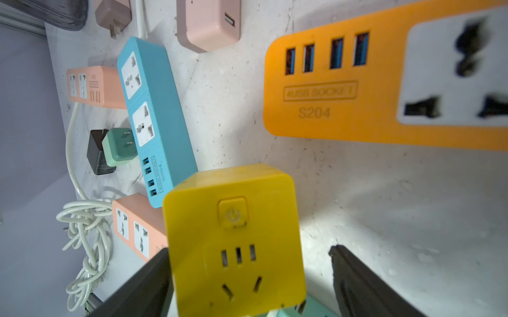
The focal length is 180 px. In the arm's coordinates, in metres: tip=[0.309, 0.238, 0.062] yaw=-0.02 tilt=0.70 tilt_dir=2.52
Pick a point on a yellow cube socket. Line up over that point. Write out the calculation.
Yellow cube socket: at (233, 236)
Going straight down, the gripper lands at: (252, 256)
Offset right in the image ~ 0.006 m (as if seen from straight overhead; perspective puts the point's pixel left of the landing spot)
Offset up in the image ~ 0.021 m
Image right, in the arm's axes = (cos(yaw), sin(yaw)) = (cos(-0.02), sin(-0.02)) = (1.000, -0.020)
Image up, in the arm's axes = (-sin(yaw), cos(yaw)) = (0.020, 1.000)
Move = offset right * image right + offset up * image up = 0.006 * (1.000, -0.020) + 0.021 * (0.020, 1.000) = (0.006, 0.021) m
New position = tip + move = (0.309, 0.238) + (0.006, 0.021) = (0.315, 0.259) m
Length of the move = sqrt(0.006**2 + 0.021**2) = 0.022 m
Already lined up (within 0.02 m)? 0.022 >= 0.02, so no
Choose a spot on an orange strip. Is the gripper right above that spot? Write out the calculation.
Orange strip: at (329, 90)
Going straight down, the gripper lands at: (252, 256)
Offset right in the image ~ 0.032 m
Offset up in the image ~ 0.080 m
Image right, in the arm's axes = (cos(yaw), sin(yaw)) = (cos(-0.02), sin(-0.02)) = (1.000, -0.020)
Image up, in the arm's axes = (-sin(yaw), cos(yaw)) = (0.020, 1.000)
Move = offset right * image right + offset up * image up = 0.032 * (1.000, -0.020) + 0.080 * (0.020, 1.000) = (0.034, 0.079) m
New position = tip + move = (0.309, 0.238) + (0.034, 0.079) = (0.343, 0.317) m
Length of the move = sqrt(0.034**2 + 0.079**2) = 0.086 m
Lined up (within 0.02 m)? 0.086 >= 0.02, so no
